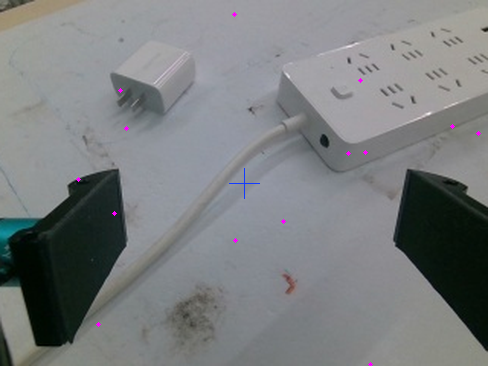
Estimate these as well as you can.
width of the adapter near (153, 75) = 6.1 cm.
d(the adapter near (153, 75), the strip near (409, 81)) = 18.5 cm.
